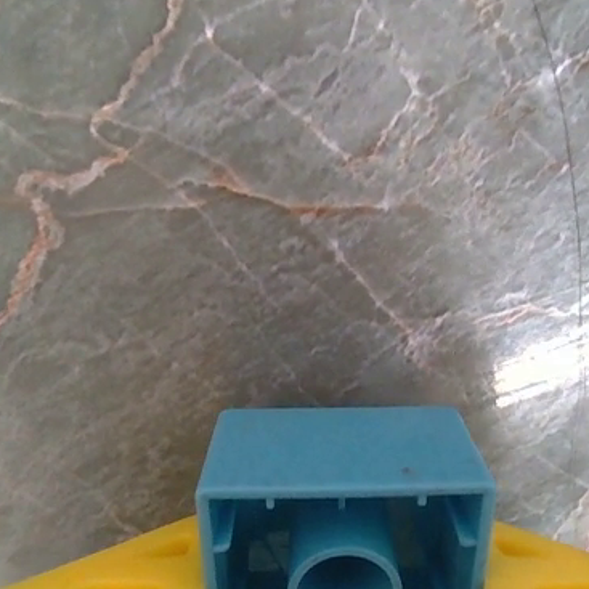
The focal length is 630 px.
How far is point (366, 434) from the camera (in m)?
0.077
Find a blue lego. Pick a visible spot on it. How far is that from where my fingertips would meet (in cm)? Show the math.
Where the fingertips would meet: pixel (342, 548), depth ~ 9.4 cm
Blue lego: pixel (347, 517), depth ~ 7.5 cm
Forward = object depth - fingertip depth = 7.5 - 9.4 = -1.9 cm
Right of the fingertips ~ 0.0 cm
Down from the fingertips ~ -1.0 cm
Total distance = sqrt(forward**2 + right**2 + down**2) = sqrt((-1.9)**2 + 0.0**2 + (-1.0)**2) = 2.1 cm
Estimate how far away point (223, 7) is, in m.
0.075
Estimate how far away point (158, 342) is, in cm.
8.6
